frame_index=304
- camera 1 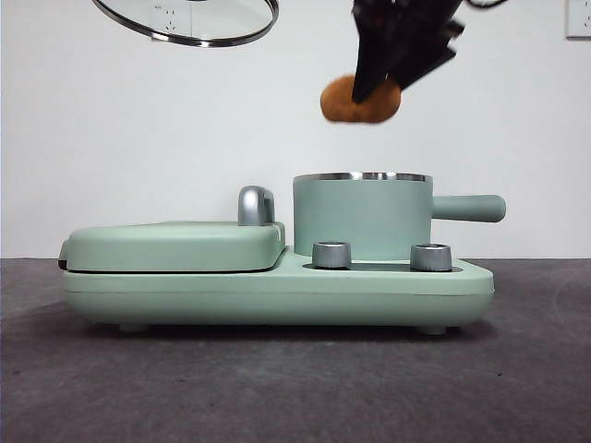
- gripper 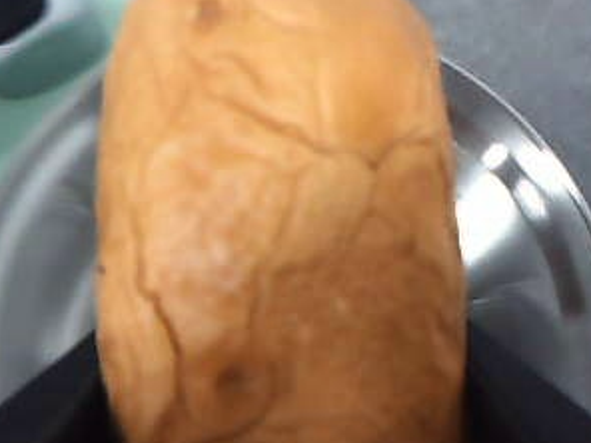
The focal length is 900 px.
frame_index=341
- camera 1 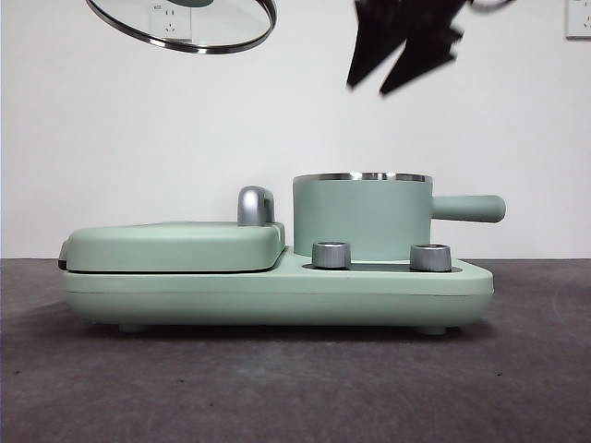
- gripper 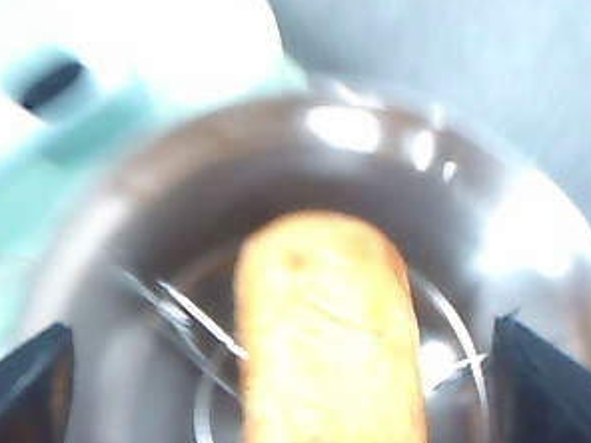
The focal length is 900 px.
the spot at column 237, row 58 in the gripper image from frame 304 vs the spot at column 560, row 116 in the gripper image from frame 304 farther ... spot at column 560, row 116 in the gripper image from frame 304
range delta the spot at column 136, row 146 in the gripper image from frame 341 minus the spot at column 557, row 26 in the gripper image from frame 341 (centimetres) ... -19.7
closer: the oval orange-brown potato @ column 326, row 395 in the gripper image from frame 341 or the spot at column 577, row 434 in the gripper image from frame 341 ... spot at column 577, row 434 in the gripper image from frame 341
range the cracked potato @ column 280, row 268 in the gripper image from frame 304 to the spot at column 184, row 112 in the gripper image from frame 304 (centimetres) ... 2.2
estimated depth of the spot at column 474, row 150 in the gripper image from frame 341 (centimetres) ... 23.9
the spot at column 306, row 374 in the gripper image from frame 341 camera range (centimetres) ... 23.0
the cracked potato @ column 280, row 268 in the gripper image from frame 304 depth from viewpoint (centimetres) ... 10.2
